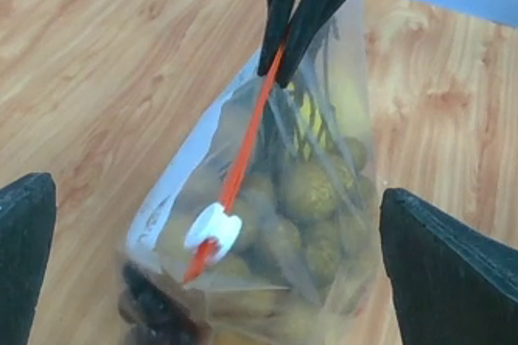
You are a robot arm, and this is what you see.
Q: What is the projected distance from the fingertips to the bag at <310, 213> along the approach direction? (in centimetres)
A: 5.4cm.
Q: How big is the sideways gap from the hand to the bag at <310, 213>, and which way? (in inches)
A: 1.5in right.
